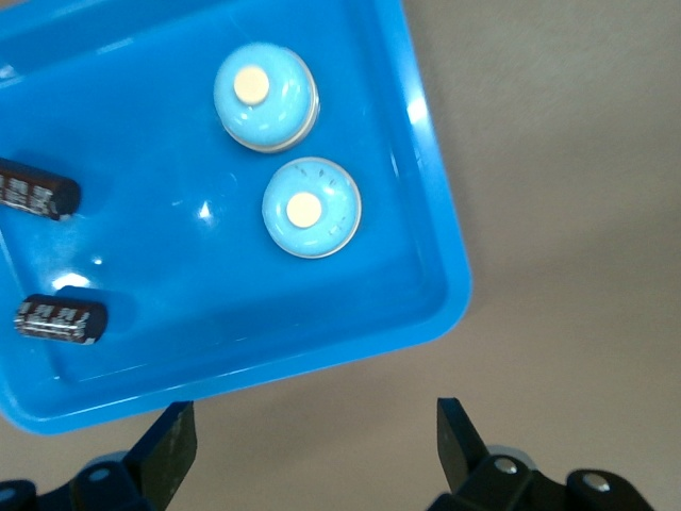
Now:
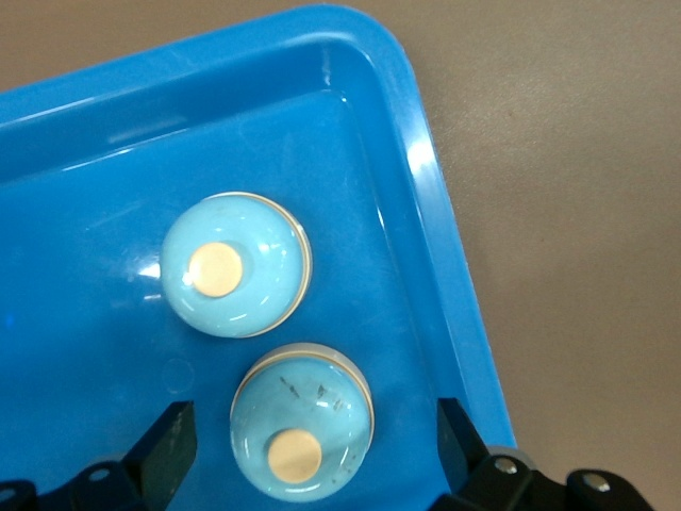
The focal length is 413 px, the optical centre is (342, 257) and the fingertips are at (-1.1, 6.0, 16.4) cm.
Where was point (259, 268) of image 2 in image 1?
[279, 91]
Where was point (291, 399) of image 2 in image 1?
[302, 177]
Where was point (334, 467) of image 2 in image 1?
[330, 223]
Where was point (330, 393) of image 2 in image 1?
[327, 175]
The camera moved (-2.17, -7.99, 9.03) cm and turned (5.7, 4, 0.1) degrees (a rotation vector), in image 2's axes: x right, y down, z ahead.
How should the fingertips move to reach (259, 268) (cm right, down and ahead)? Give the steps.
Match in image 1: (279, 91)
Lens distortion: small
Corrected for the turn = (279, 91) rotated by (-5.7, -4, -0.1) degrees = (252, 135)
Parallax in y = 135 - 268 = -133 px
Pixels from centre = 135 - 257 = -122 px
Depth = (focal length * move down - pixels from centre * move ahead) / parallax = (413 * (-7.99) - (-122) * 9.03) / (-133) = (-3299.87 - (-1101.66)) / (-133) = -2198.21 / (-133) = 16.5 cm
Right of the camera = (x - centre x) * depth / focal length = (259 - 342) * 16.5 / 413 = -3.3 cm
Down from the camera = (y - centre y) * depth / focal length = (268 - 257) * 16.5 / 413 = 0.4 cm
From the fingertips = (right, down, depth) - fingertips = (-3.3, 0.4, 16.5) - (-1.1, 6.0, 16.4) = (-2.2, -5.6, 0.1) cm
Is that point where the fingertips would close? no
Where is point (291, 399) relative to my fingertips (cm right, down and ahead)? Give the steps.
Match in image 1: (302, 177)
Lens distortion: small
Corrected for the turn = (302, 177) rotated by (-5.7, -4, -0.1) degrees = (273, 219)
Parallax in y = 219 - 399 = -180 px
Pixels from centre = 219 - 257 = -38 px
Depth = (focal length * move down - pixels from centre * move ahead) / parallax = (413 * (-7.99) - (-38) * 9.03) / (-180) = (-3299.87 - (-343.14)) / (-180) = -2956.73 / (-180) = 16.4 cm
Right of the camera = (x - centre x) * depth / focal length = (291 - 342) * 16.4 / 413 = -2.0 cm
Down from the camera = (y - centre y) * depth / focal length = (399 - 257) * 16.4 / 413 = 5.6 cm
From the fingertips = (right, down, depth) - fingertips = (-2.0, 5.6, 16.4) - (-1.1, 6.0, 16.4) = (-0.9, -0.4, 0.0) cm
Is that point where the fingertips would close? yes
